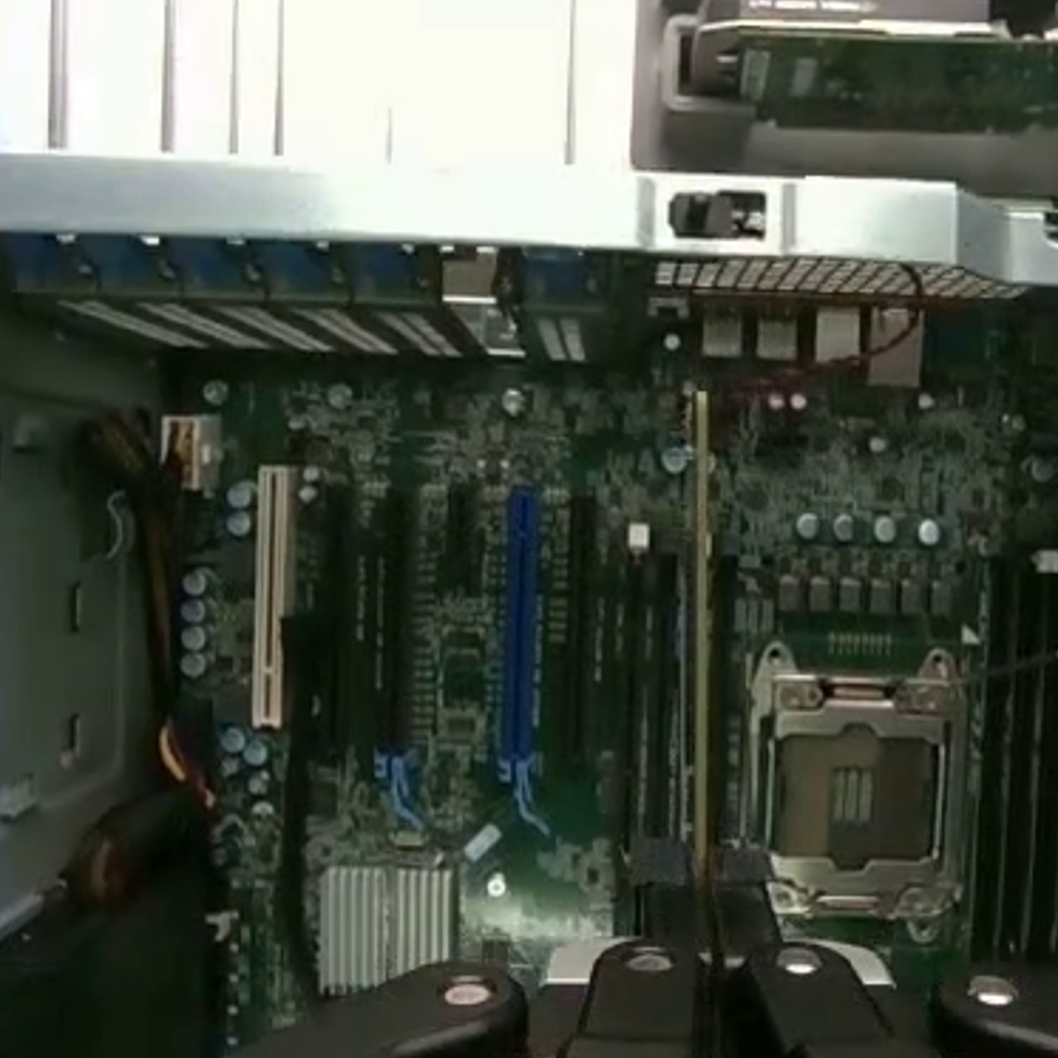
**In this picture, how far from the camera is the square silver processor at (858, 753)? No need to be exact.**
Roughly 38 centimeters from the viewpoint.

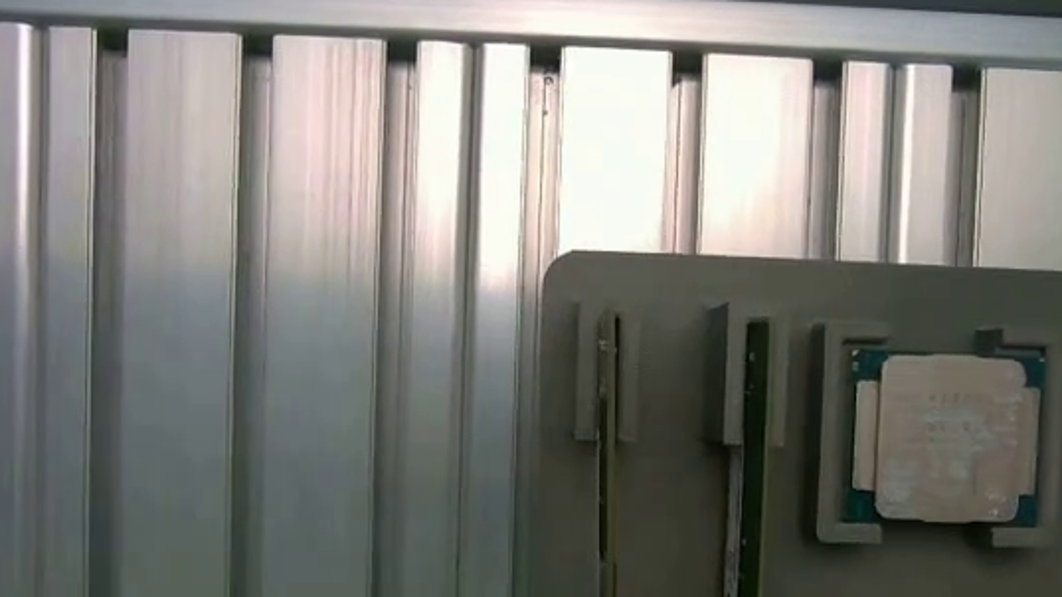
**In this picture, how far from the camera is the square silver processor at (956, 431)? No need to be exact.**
Roughly 20 centimeters from the viewpoint.

